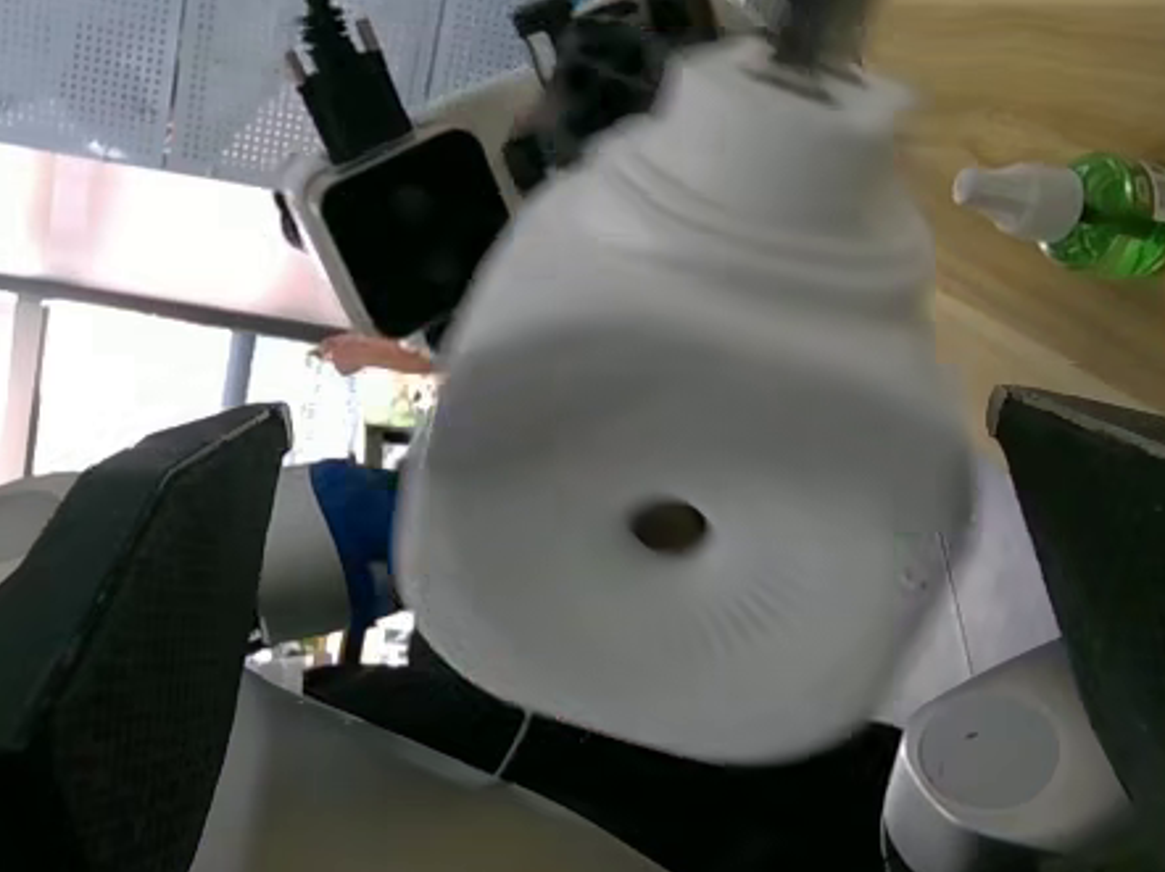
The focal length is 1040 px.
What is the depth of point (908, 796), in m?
0.430
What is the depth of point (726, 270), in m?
0.094
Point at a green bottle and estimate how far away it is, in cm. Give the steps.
Position in the image: (1103, 214)
Edges: (1057, 258), (1079, 158)
Size in the image = √((1079 - 1057)² + (258 - 158)²) = 102 px
Actual size ≈ 3.8 cm
Depth = focal length · actual size / size in the image = 1040 · 3.8 / 102 = 38.7 cm
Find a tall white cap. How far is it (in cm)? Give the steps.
Position in the image: (1034, 201)
Edges: (955, 202), (1081, 202)
Size in the image = 1081 - 955 = 126 px
Actual size ≈ 4.5 cm
Depth = focal length · actual size / size in the image = 1040 · 4.5 / 126 = 37.1 cm
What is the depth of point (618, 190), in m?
0.100
